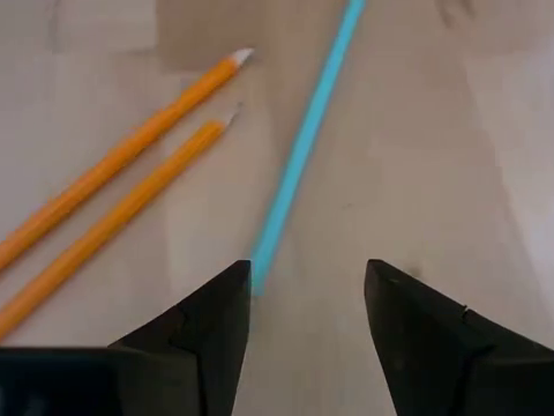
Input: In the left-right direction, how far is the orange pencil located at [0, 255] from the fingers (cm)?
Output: left by 10.8 cm
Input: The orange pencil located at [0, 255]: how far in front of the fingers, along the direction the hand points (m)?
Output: around 0.021 m
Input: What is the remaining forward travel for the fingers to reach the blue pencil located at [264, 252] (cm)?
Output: around 2.8 cm
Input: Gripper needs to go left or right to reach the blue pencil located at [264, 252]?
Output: left
